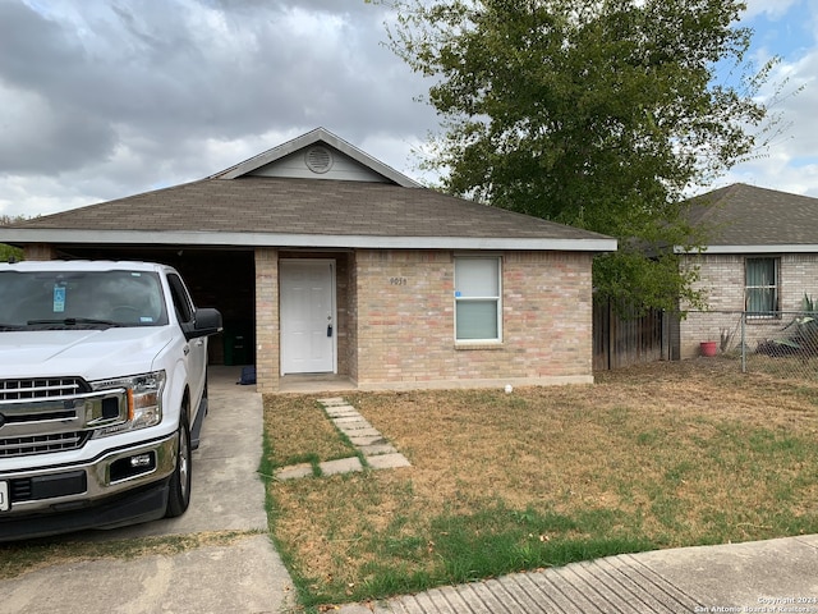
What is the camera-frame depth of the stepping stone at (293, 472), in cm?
573.4
